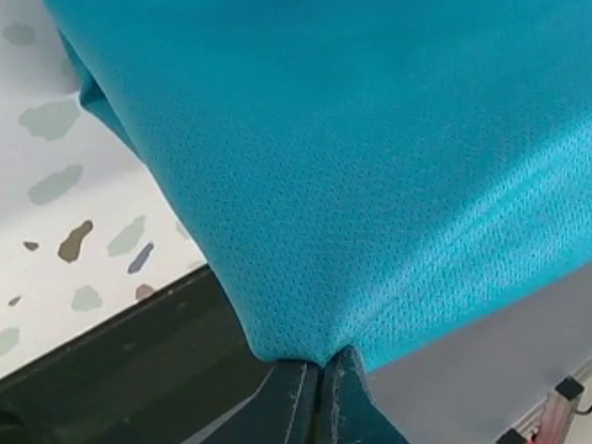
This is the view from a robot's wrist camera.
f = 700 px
- Estimate the distance from the camera to the spot at pixel <230, 111>. [m]
- Relative to the camera, the spot at pixel <230, 111> sits at a depth of 0.168m.
- Distance of the cloth at <457, 104> from the lens, in m?
- From where the picture was taken, the cloth at <457, 104> is about 0.164m away.
- Tell which is farther away: the spot at pixel <421, 273> or the spot at pixel <462, 15>.
- Seen from the camera, of the spot at pixel <421, 273> and the spot at pixel <462, 15> the further one is the spot at pixel <462, 15>.
- Judging from the image, how far is the cloth at <457, 104> from the spot at pixel <168, 261>, in m?
- Between the cloth at <457, 104> and the spot at pixel <168, 261>, the distance is 0.188m.
